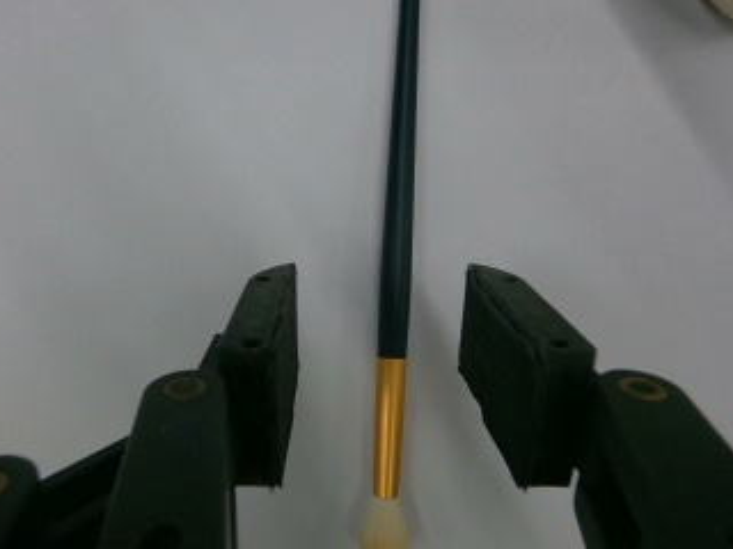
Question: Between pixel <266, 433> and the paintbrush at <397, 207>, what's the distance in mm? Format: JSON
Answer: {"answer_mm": 76}

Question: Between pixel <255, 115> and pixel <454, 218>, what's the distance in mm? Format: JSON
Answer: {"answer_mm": 61}

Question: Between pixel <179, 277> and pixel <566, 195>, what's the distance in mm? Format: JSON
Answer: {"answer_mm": 108}

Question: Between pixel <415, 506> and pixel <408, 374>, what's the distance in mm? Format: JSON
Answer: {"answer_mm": 35}

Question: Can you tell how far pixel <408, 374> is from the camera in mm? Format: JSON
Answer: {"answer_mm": 134}

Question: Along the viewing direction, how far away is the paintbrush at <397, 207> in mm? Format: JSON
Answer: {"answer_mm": 133}

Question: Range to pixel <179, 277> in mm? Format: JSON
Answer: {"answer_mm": 129}

